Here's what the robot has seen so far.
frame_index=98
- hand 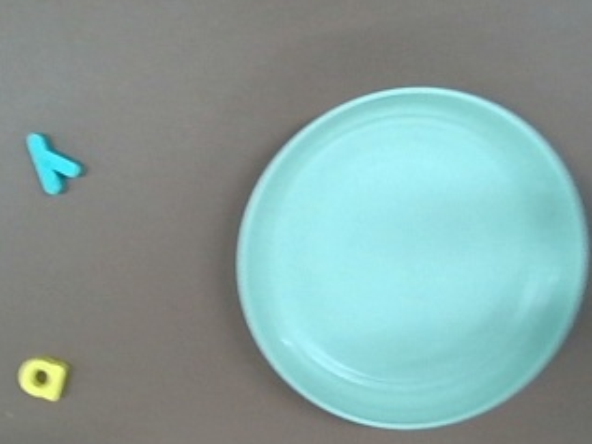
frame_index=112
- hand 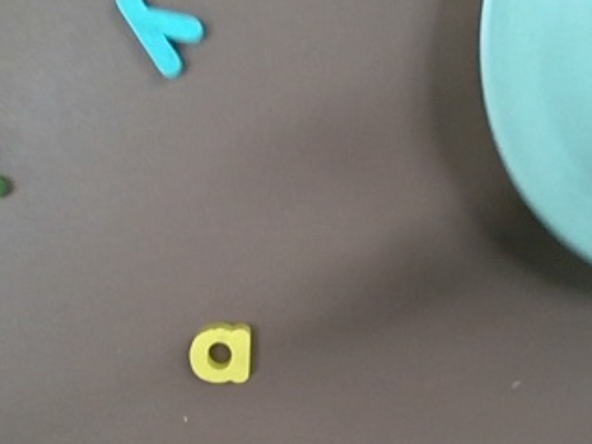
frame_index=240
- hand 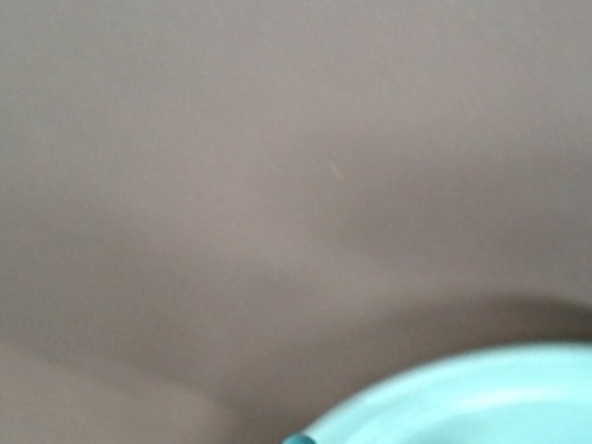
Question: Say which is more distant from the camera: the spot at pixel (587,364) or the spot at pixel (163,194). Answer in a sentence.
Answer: Comparing how far the spot at pixel (587,364) and the spot at pixel (163,194) are from the camera, the farther is the spot at pixel (163,194).

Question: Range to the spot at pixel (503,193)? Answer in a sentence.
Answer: From the viewpoint of this photo, the spot at pixel (503,193) is 7.6 inches away.

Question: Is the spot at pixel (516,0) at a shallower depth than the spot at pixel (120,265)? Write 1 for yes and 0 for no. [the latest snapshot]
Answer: 1

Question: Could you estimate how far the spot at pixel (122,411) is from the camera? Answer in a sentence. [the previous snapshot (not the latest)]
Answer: The spot at pixel (122,411) appears at a camera distance of 12.2 inches.

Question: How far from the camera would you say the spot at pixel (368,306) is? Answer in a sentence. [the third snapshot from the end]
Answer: The camera sees the spot at pixel (368,306) at a depth of 17.1 inches.

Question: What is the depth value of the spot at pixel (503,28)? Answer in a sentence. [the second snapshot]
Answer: The camera sees the spot at pixel (503,28) at a depth of 10.7 inches.

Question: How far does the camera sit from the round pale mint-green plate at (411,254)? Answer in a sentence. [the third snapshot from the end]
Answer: The camera is separated from the round pale mint-green plate at (411,254) by 16.9 inches.

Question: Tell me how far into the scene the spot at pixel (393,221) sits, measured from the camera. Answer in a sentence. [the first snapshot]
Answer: The spot at pixel (393,221) appears at a camera distance of 16.8 inches.

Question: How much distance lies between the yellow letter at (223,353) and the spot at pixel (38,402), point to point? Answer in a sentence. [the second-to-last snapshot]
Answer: The vector from the yellow letter at (223,353) to the spot at pixel (38,402) has a length of 3.2 inches.

